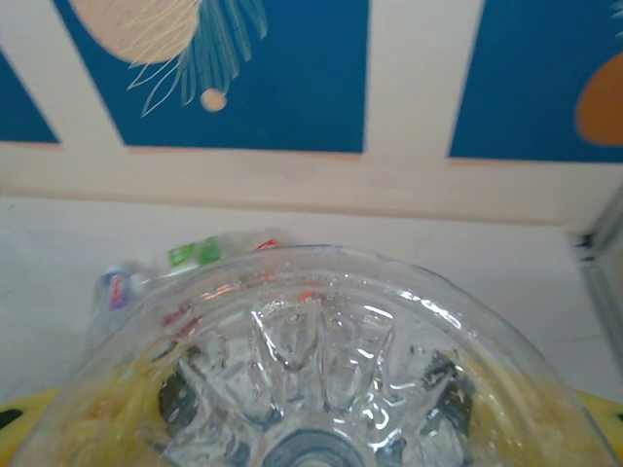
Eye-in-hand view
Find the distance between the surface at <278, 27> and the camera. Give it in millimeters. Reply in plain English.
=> The depth is 476 millimetres.
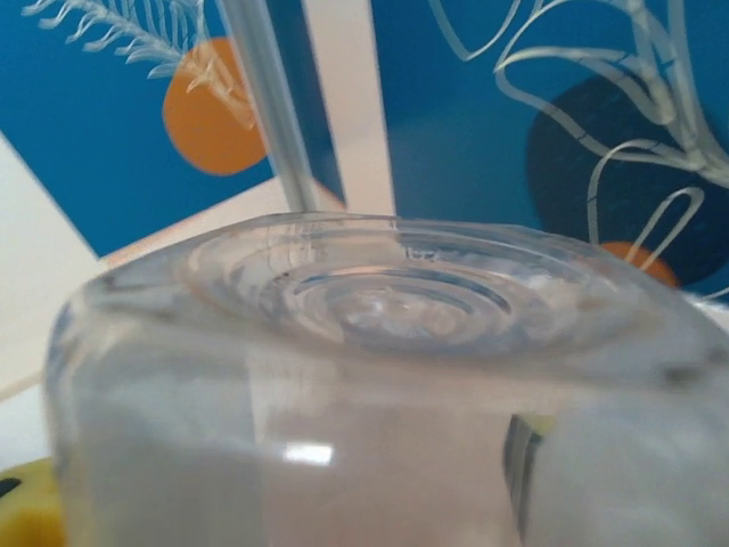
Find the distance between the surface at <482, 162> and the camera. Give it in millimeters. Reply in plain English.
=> The depth is 286 millimetres.
